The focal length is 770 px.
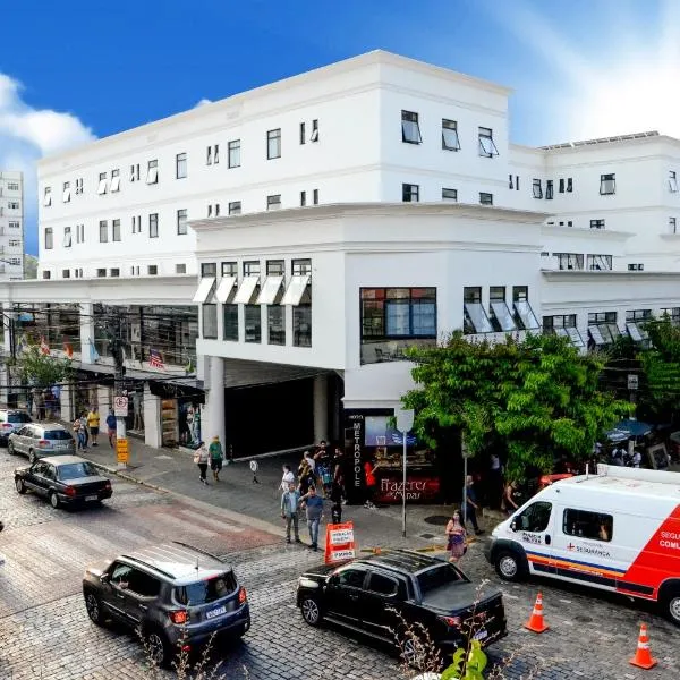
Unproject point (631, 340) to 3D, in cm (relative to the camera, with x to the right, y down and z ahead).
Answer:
(1231, 2, 3231)

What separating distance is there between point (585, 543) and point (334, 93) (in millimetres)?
20087

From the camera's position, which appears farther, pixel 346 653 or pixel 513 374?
pixel 513 374

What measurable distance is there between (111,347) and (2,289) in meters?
15.2

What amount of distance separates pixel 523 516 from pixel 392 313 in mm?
8916

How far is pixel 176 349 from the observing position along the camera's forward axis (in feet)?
106

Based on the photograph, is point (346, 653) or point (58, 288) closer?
point (346, 653)

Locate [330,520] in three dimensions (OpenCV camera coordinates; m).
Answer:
(-0.28, 5.25, 22.23)

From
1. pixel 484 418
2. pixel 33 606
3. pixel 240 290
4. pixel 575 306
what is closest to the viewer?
pixel 33 606

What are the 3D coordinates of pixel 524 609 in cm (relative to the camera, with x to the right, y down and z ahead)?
(367, 536, 1526)

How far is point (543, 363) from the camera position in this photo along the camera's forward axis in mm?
20438

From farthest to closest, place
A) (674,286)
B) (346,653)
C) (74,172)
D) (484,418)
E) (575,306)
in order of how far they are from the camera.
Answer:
(74,172)
(674,286)
(575,306)
(484,418)
(346,653)

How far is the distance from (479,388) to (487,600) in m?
9.39

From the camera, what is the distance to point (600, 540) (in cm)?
1534

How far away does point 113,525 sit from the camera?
21859 mm

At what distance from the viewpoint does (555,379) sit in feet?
68.1

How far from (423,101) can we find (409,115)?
88cm

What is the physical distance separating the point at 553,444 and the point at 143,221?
90.4 feet

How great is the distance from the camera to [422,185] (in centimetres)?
2975

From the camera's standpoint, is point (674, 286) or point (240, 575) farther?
point (674, 286)

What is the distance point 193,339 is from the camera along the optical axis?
3167 cm

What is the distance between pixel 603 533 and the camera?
15.3 m

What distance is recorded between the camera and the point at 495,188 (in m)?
32.9
